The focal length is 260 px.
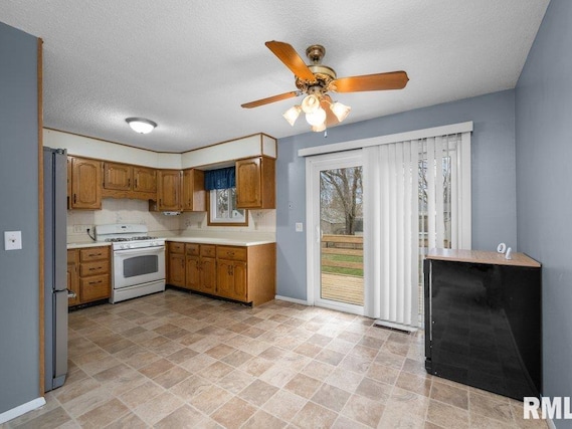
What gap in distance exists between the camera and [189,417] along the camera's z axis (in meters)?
1.76

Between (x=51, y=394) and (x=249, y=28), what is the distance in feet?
9.74

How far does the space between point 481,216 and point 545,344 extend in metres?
1.28

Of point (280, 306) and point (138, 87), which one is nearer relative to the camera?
point (138, 87)

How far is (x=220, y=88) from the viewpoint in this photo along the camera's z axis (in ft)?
8.50

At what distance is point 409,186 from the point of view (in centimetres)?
296

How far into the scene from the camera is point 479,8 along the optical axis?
1527 mm

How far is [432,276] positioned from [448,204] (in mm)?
1019

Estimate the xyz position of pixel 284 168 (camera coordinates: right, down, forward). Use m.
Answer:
(-0.01, -0.73, 4.16)

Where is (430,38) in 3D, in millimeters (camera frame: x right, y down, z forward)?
(1015, -1230, 1800)

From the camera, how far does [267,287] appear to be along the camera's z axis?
162 inches

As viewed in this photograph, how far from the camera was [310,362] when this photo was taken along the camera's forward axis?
239 centimetres

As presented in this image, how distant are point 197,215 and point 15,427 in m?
3.99

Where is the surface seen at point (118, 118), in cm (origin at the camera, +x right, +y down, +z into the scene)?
(-208, -120, 339)

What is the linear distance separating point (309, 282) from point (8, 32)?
3.71m

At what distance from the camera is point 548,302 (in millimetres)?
1607

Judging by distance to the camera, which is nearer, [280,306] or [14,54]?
[14,54]

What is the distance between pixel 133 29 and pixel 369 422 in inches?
118

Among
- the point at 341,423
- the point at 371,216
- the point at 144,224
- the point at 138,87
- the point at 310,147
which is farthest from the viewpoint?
the point at 144,224

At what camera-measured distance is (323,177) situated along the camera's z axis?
12.7ft

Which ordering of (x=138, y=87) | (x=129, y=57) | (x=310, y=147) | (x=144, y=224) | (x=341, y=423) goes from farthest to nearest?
(x=144, y=224) > (x=310, y=147) > (x=138, y=87) > (x=129, y=57) > (x=341, y=423)

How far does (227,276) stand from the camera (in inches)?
160

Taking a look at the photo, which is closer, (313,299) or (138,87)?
(138,87)
